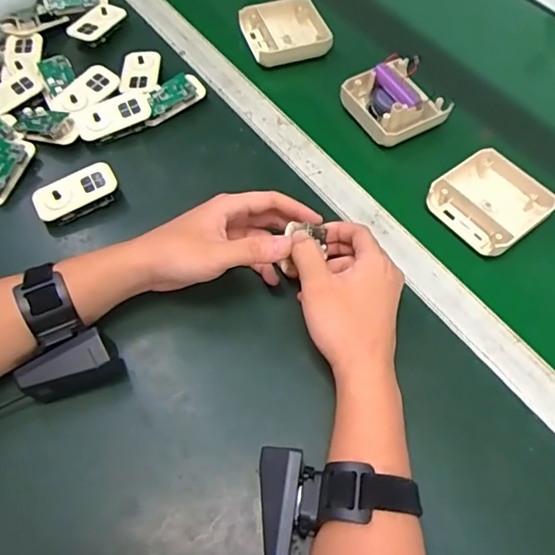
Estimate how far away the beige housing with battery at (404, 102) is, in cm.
55.5
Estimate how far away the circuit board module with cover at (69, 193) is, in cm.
50.0
